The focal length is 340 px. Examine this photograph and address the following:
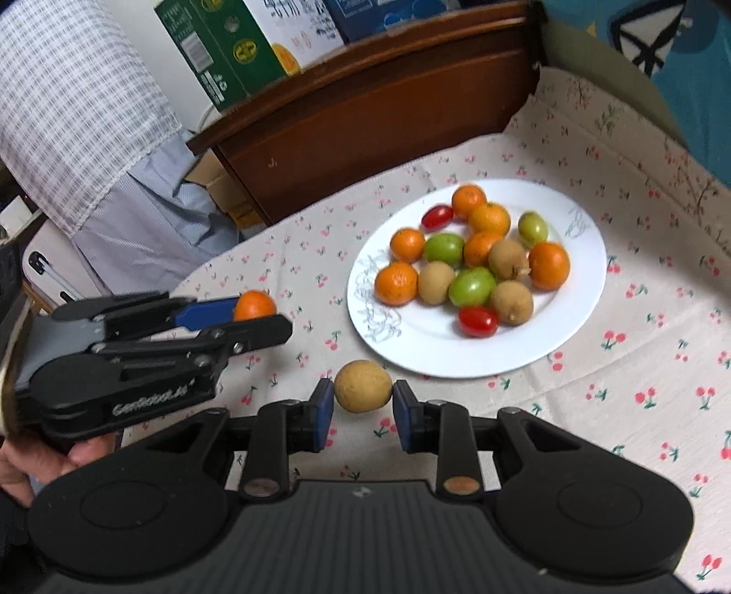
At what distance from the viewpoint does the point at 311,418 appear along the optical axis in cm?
9.9

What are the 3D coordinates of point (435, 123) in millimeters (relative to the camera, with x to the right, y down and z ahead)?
(92, -230, 373)

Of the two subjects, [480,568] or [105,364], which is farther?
[105,364]

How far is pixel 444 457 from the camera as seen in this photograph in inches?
2.67

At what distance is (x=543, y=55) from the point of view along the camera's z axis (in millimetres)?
280

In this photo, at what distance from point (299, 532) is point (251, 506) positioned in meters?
0.011

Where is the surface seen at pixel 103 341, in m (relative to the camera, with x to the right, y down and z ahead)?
(-0.132, 0.017, 0.138)

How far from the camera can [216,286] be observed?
0.414 meters

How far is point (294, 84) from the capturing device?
0.329 meters

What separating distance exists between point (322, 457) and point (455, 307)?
0.447ft

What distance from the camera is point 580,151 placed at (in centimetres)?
25.2

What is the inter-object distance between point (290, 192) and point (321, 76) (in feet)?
0.598

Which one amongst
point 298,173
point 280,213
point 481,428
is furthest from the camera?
point 280,213

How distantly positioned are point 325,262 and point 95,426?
0.268 meters

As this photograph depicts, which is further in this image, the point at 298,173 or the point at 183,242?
the point at 183,242

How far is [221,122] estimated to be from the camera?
1.198 feet

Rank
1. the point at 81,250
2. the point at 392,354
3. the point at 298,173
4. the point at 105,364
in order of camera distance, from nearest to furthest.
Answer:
1. the point at 105,364
2. the point at 392,354
3. the point at 298,173
4. the point at 81,250

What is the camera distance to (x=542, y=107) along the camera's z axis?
0.964 ft

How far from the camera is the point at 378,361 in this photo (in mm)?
237

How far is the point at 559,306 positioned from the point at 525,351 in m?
0.040

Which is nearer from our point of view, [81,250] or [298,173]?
[298,173]

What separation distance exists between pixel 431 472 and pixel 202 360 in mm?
132

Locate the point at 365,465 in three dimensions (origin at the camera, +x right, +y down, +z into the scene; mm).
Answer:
(3, 95, 189)
